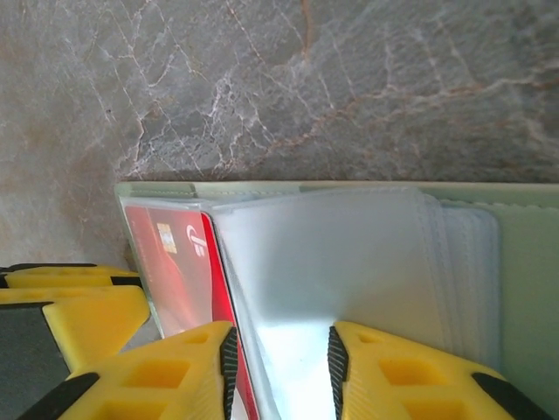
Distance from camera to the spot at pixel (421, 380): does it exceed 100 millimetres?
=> No.
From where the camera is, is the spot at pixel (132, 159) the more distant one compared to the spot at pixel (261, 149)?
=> Yes.
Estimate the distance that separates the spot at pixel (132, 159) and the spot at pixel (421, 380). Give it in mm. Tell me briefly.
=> 127 millimetres or so.
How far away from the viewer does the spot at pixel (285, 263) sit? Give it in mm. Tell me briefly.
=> Close to 95 millimetres.
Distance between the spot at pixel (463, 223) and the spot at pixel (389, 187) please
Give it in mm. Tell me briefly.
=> I get 16 millimetres.
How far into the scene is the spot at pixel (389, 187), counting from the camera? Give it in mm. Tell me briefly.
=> 73 millimetres, roughly.
